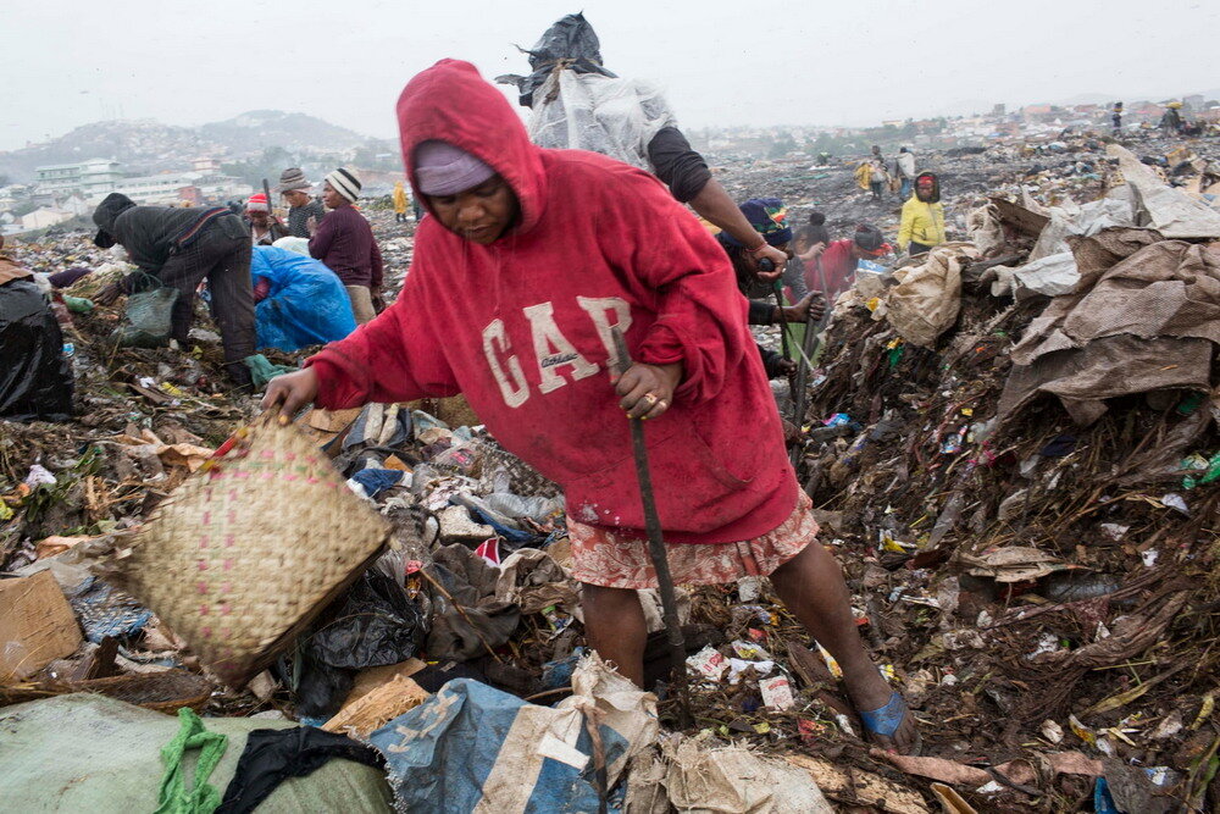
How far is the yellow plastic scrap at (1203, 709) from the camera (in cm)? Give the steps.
Endpoints: (1213, 689), (1197, 728)
Actual span ≈ 10.7 cm
Apparent span = √((1213 − 1197)² + (728 − 689)²) = 42 px
Focal length ≈ 770 px
Depth = focal length × actual span ÷ apparent span = 770 × 10.7 ÷ 42 = 196.2 cm
